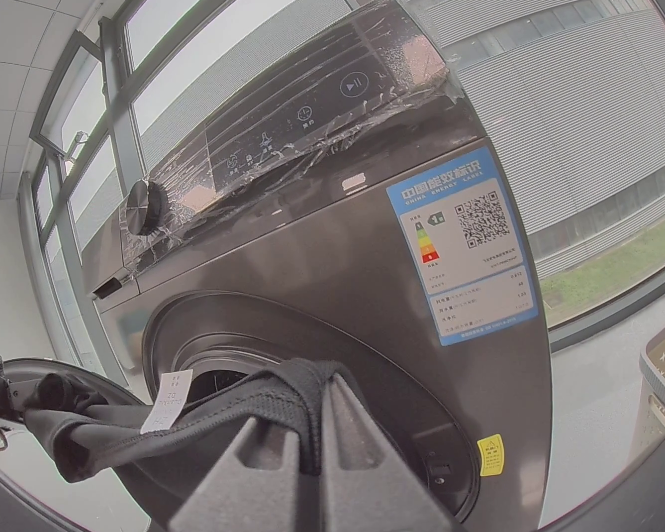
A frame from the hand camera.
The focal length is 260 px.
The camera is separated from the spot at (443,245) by 15.0 cm.
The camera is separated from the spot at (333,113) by 14.1 cm.
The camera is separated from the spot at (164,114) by 112.9 cm.
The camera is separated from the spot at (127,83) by 111.5 cm.
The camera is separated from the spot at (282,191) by 17.1 cm.
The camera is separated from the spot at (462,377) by 16.4 cm.
